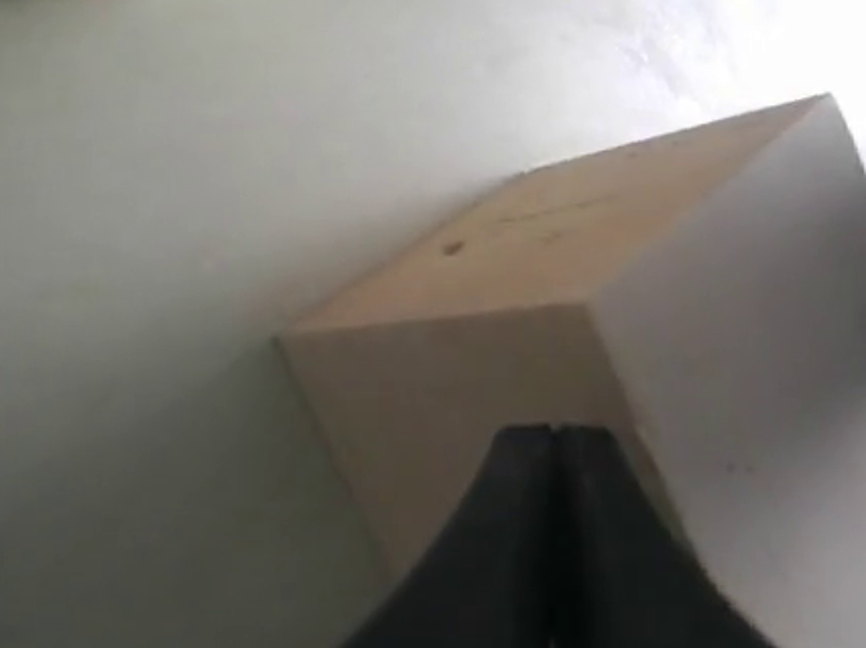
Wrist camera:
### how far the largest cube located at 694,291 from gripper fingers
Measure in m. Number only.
0.032

